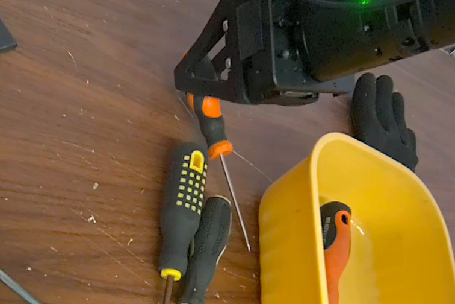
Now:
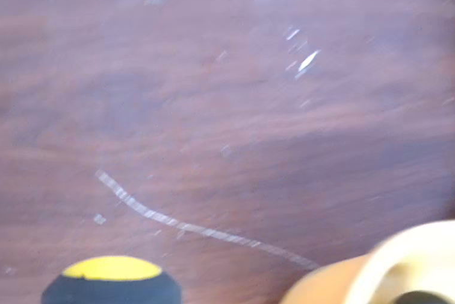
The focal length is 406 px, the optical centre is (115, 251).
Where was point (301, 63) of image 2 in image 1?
hidden
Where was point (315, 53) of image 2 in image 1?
hidden
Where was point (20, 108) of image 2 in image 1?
[140, 49]
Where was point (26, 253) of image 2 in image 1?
[137, 117]
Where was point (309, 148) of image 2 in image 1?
[276, 131]
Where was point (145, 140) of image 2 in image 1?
hidden
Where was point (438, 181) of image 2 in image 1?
hidden
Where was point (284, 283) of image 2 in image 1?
[265, 190]
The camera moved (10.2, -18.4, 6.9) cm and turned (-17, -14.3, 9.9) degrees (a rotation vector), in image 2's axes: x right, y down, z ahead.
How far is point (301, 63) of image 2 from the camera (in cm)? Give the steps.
Same point in image 1: hidden, so can't triangulate
Depth by eye ≈ 21.4 cm
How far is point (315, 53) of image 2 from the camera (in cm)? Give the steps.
Same point in image 1: hidden, so can't triangulate
Depth by eye ≈ 21.6 cm
